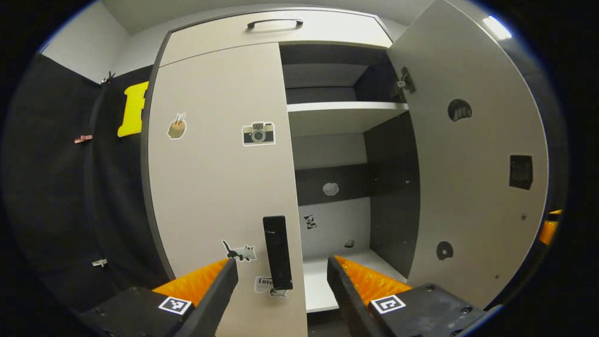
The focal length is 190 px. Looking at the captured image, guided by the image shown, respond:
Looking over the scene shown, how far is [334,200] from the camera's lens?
0.571m

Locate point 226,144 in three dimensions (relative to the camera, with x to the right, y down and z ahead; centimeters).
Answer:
(-11.0, -4.2, 27.2)

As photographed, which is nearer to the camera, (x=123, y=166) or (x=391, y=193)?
(x=391, y=193)

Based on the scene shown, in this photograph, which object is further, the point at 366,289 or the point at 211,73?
the point at 211,73

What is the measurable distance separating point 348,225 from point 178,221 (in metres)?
0.490

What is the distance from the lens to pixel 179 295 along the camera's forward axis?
69 millimetres

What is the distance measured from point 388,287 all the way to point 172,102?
40.1 centimetres

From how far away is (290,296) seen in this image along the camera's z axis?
0.273 m

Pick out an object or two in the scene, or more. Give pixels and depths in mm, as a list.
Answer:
- shoe cabinet (235,37): 284 mm

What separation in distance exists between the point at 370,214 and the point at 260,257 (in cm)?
42.5

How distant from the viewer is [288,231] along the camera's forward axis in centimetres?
27.2

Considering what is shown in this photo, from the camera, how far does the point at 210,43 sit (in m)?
0.280

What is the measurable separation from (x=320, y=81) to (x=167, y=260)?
641 mm

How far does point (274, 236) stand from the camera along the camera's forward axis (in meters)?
0.239

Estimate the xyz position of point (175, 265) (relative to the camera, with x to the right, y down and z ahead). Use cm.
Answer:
(-22.9, 20.9, 25.8)

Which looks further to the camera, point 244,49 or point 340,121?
point 340,121

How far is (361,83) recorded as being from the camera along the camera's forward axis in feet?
1.626

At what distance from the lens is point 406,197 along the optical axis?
367 mm
